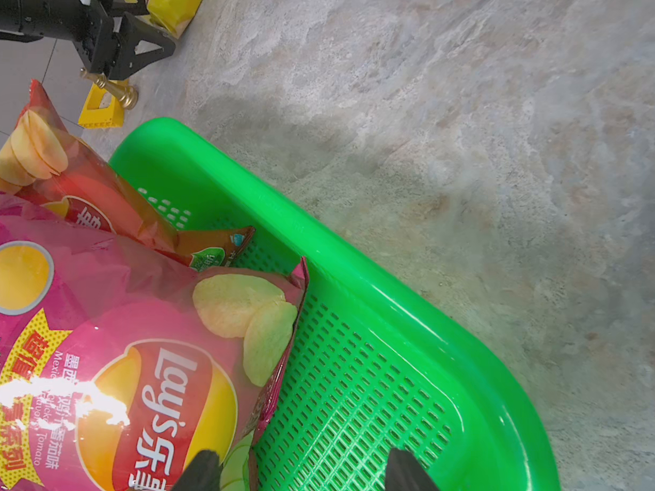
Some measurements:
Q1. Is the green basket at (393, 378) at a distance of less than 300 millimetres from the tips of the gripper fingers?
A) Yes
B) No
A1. A)

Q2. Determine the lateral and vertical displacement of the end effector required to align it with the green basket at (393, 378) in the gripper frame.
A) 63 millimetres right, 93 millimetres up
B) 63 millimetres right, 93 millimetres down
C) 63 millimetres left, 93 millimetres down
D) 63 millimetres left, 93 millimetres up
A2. B)

